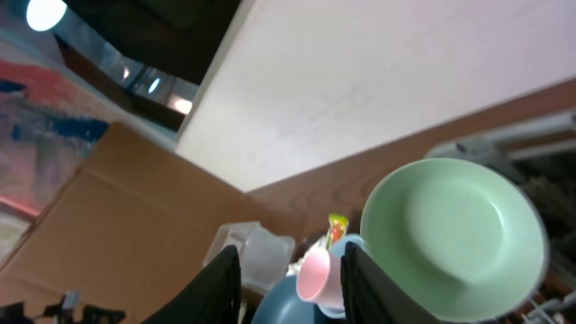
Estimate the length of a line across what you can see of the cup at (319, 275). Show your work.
Real size ≈ 7.4 cm
Edge pixels: (319, 248), (319, 304)
Size in pixels = 304 − 248 = 56 px
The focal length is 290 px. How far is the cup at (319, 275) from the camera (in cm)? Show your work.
Depth = focal length × real size / size in pixels = 290 × 7.4 / 56 = 38.3 cm
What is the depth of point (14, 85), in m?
1.043
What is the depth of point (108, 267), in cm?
103.5
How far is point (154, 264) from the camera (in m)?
1.104
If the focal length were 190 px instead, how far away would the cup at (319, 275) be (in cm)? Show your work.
Depth = focal length × real size / size in pixels = 190 × 7.4 / 56 = 25.1 cm
